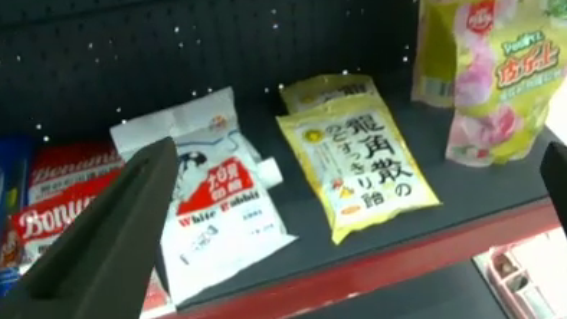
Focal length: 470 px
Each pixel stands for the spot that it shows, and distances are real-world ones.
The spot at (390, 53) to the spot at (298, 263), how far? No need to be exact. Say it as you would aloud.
thirty-five centimetres

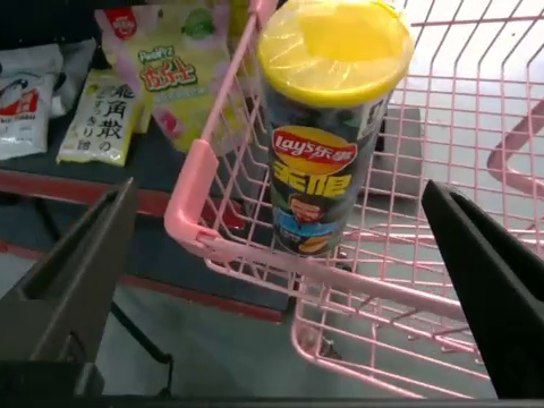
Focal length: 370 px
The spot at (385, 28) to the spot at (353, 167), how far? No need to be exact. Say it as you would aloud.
seven centimetres

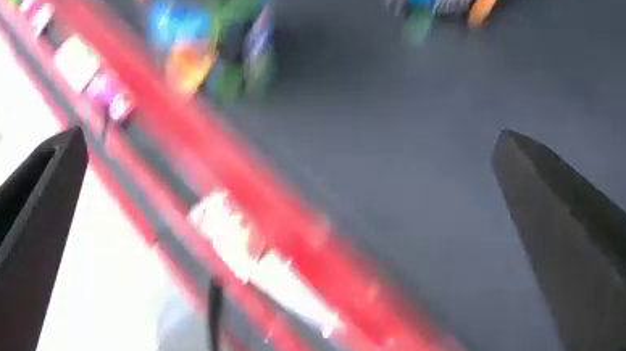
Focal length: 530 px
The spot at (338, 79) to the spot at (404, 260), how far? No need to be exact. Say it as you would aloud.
ten centimetres

